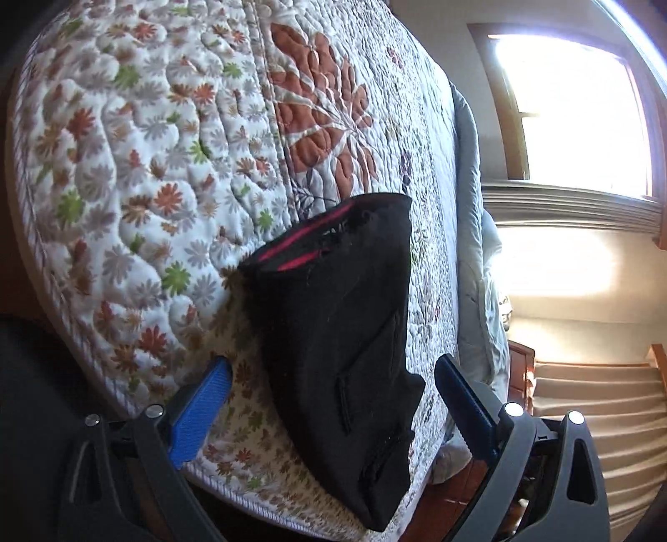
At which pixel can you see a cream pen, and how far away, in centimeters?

can't see any cream pen

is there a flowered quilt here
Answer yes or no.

yes

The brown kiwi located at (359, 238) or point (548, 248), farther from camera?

not in frame

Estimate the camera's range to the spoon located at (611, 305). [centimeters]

no spoon visible

